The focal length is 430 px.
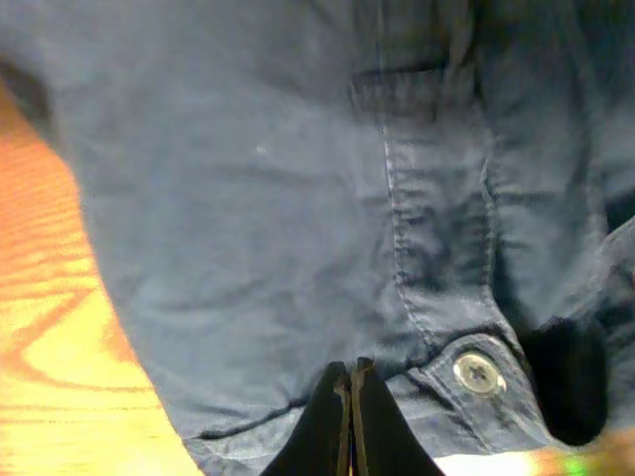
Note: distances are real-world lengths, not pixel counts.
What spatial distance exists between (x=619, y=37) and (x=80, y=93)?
0.246m

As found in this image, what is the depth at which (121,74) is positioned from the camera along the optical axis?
219 mm

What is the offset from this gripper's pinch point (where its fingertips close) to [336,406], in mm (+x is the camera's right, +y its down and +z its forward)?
(-3, -6, -22)

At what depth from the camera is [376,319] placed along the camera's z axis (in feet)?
0.567

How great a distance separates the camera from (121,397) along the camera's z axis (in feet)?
0.985

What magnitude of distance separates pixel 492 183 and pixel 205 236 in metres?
0.137

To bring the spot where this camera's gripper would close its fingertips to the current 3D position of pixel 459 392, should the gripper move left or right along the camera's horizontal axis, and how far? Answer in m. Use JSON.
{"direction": "right", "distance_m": 0.044}

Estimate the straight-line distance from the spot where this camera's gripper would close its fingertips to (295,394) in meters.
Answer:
0.113

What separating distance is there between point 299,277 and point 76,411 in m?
0.234

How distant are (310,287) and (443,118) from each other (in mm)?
90

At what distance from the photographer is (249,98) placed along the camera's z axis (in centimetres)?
19.9

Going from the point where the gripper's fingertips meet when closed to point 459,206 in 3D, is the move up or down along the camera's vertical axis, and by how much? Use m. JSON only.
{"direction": "up", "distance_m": 0.046}

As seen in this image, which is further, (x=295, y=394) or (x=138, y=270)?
(x=138, y=270)

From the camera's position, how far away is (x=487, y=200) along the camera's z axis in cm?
15.4

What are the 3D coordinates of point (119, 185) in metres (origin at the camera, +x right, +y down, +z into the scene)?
(-0.106, -0.028, 0.239)

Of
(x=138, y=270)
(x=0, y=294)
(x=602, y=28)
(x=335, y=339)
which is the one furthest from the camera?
(x=0, y=294)

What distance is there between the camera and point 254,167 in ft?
0.668

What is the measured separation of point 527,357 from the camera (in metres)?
0.150

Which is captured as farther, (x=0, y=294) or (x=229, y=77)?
(x=0, y=294)

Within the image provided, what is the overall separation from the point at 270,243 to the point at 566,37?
0.144 m

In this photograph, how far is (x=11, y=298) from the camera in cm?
30.1

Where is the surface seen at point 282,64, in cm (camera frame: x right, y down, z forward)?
(-1.5, -7.6, 18.9)

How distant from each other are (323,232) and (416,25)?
9.0 centimetres

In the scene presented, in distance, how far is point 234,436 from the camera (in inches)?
8.65

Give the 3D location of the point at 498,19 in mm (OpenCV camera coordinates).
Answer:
(65, -79, 149)

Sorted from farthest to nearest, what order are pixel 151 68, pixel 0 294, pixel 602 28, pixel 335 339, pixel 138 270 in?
pixel 0 294 → pixel 138 270 → pixel 151 68 → pixel 335 339 → pixel 602 28

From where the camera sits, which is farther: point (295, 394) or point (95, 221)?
point (95, 221)
